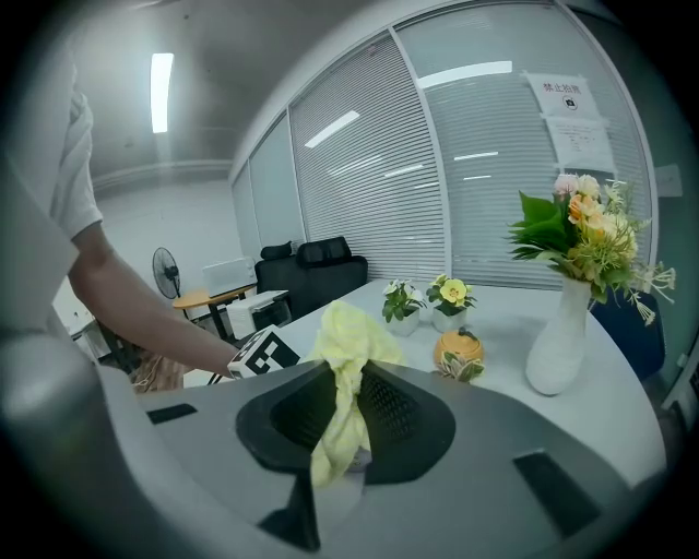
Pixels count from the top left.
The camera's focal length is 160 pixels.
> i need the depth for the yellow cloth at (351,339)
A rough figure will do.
0.11m
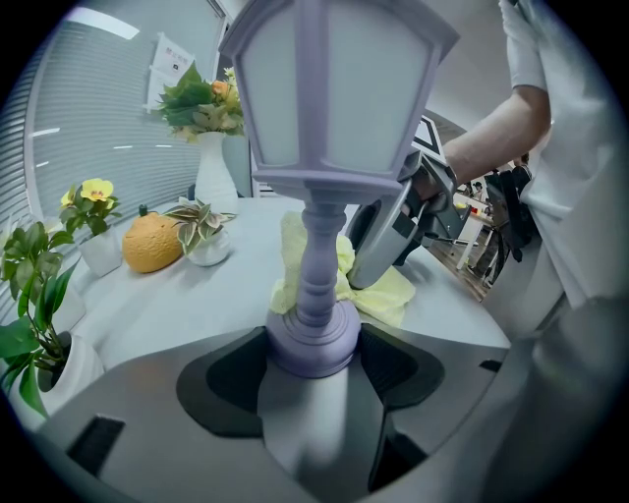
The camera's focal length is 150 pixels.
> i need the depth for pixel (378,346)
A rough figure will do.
0.07m
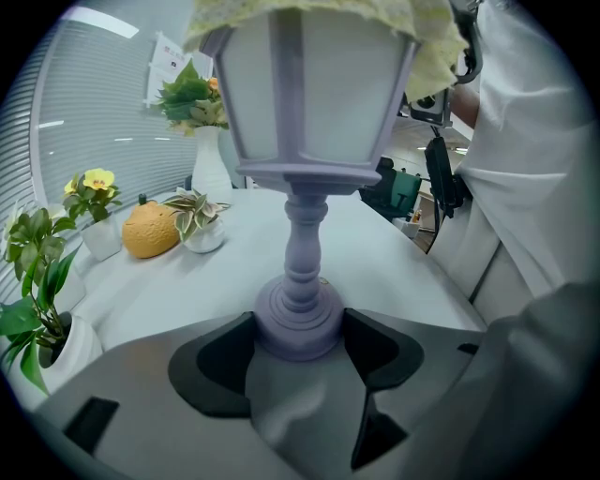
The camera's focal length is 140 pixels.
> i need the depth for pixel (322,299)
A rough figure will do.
0.11m
